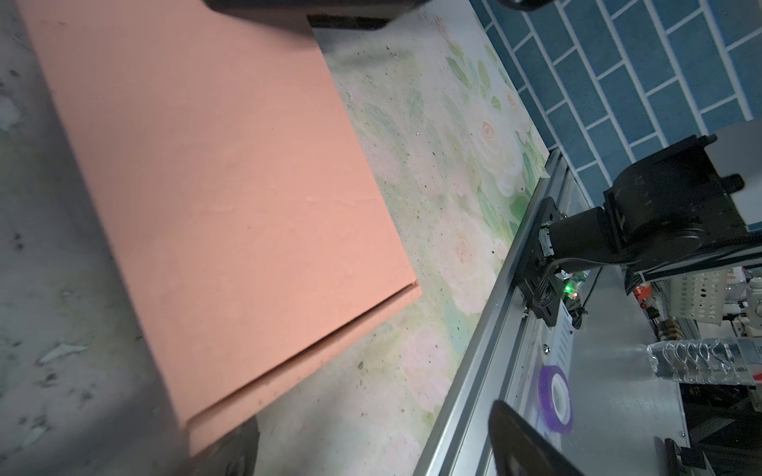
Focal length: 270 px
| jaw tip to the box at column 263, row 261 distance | 2.5 in |
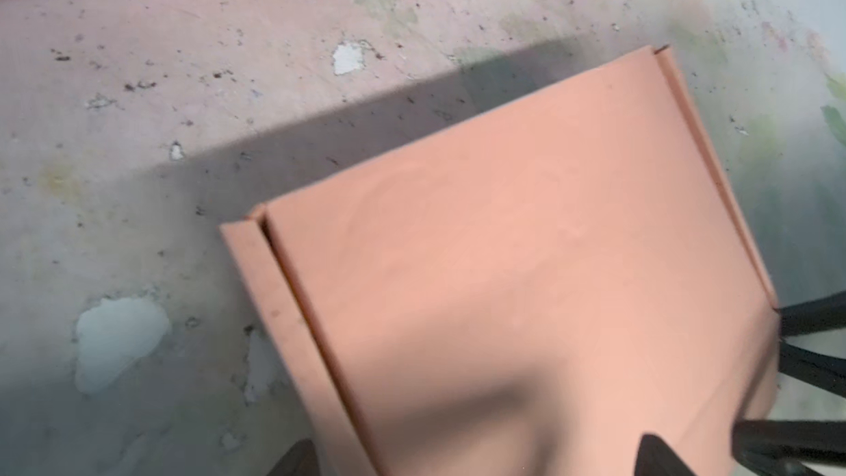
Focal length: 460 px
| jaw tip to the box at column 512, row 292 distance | 1.4 in |
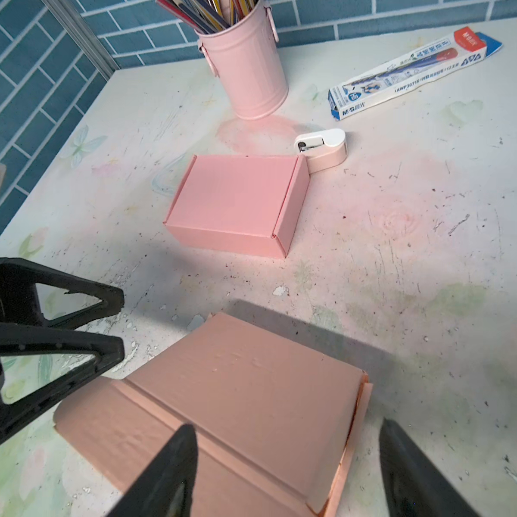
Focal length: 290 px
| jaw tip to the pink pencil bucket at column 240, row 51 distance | 16.3 in |
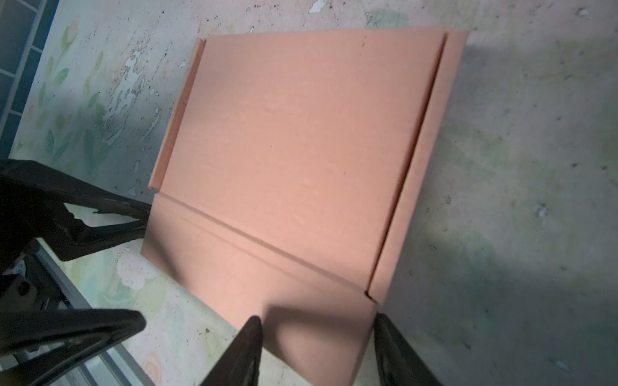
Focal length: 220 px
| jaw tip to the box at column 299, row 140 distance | 3.1 in |
